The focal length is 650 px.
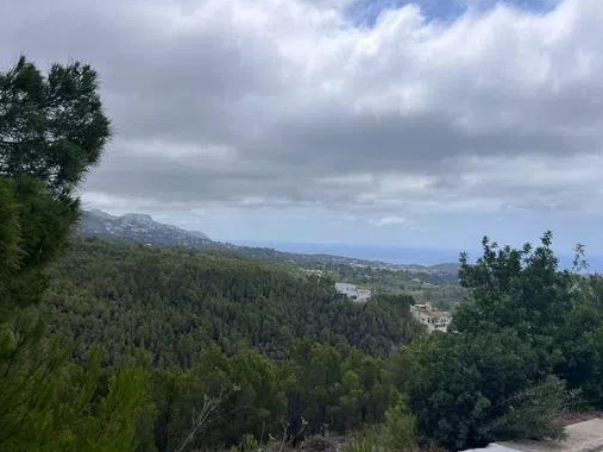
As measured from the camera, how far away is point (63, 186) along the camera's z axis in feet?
13.6

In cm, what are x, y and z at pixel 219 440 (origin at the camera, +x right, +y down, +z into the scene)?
(-170, 445, 1326)

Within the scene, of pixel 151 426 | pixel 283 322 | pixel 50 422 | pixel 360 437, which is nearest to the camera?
pixel 50 422

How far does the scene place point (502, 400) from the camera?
803cm

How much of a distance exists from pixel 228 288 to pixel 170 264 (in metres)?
7.82

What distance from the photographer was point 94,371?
3.80 metres

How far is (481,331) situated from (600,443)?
2.42 m

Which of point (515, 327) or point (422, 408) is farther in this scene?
point (515, 327)

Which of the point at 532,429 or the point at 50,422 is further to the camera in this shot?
the point at 532,429

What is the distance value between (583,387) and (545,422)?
325 centimetres

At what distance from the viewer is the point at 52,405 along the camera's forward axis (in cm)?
355

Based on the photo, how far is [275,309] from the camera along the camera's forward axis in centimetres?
6751

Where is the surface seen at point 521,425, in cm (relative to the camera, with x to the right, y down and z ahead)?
(268, 242, 780)

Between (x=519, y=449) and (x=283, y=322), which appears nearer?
(x=519, y=449)

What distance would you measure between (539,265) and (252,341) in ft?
163

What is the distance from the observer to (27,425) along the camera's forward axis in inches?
124

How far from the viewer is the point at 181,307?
6382 cm

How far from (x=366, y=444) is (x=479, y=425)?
5.29 ft

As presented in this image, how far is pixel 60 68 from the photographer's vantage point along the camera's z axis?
4485 millimetres

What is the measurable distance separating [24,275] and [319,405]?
1339 cm

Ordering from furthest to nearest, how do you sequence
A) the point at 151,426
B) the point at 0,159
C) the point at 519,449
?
the point at 151,426, the point at 519,449, the point at 0,159

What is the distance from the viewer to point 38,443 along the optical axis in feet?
10.2

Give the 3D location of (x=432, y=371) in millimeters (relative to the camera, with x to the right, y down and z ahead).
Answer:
(1670, 1860, 8197)
